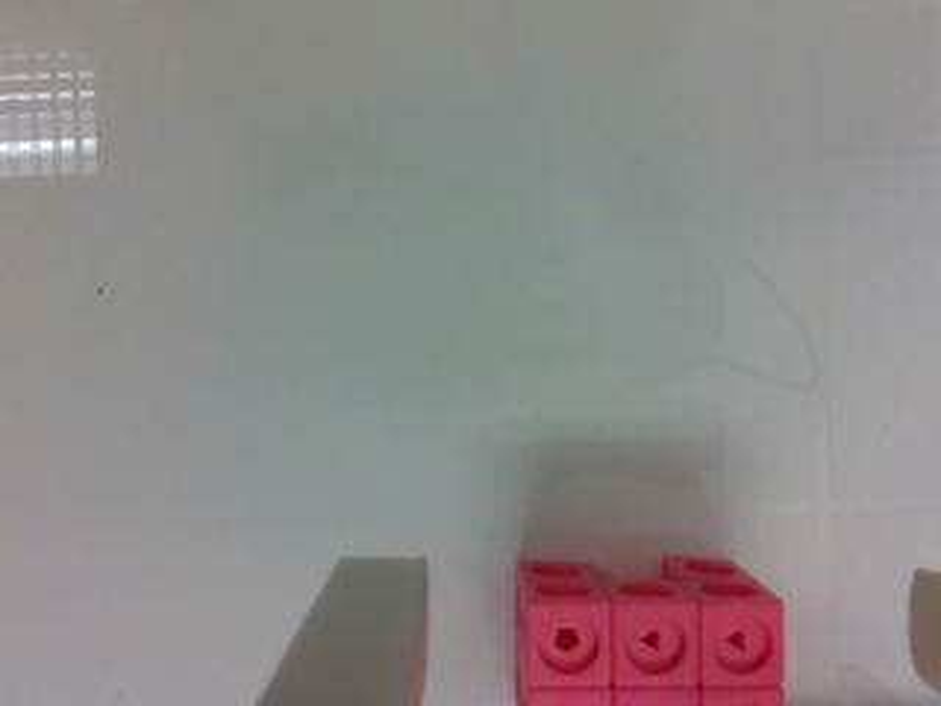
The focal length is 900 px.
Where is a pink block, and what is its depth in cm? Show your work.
Position in the image: (654, 639)
Edge pixels: (613, 633), (695, 633)
Size in the image = 695 - 613 = 82 px
Actual size ≈ 1.9 cm
Distance = focal length · actual size / size in the image = 900 · 1.9 / 82 = 20.9 cm
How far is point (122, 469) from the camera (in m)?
0.241
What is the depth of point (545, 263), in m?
0.242
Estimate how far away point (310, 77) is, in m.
0.241
